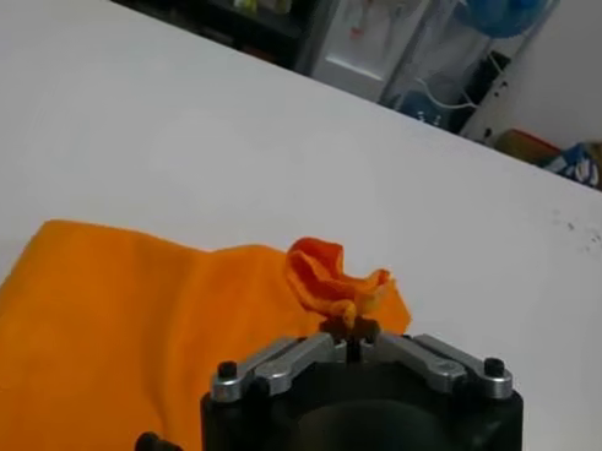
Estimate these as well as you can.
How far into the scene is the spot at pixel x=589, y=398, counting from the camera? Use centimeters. 36.9 centimeters
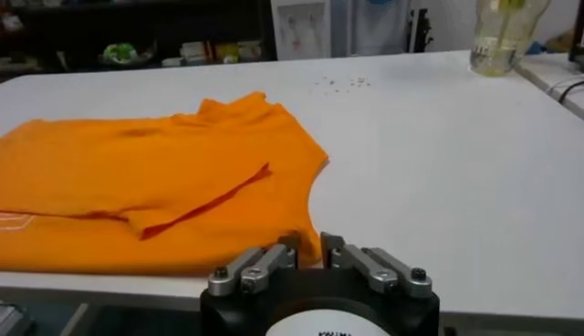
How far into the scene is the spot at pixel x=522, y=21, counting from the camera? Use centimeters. 47.9 centimeters
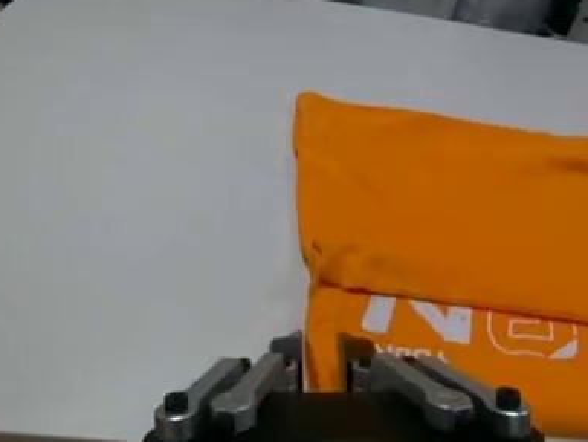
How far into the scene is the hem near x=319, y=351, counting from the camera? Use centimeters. 26.9 centimeters
